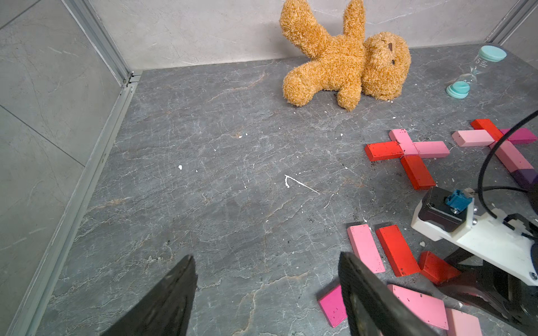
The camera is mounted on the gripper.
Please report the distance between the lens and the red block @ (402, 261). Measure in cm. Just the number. 26
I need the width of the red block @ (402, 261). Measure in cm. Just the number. 3
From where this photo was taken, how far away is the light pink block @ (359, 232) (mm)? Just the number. 278
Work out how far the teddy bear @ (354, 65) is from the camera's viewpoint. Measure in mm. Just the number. 415
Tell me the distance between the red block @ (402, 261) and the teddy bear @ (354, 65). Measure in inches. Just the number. 14
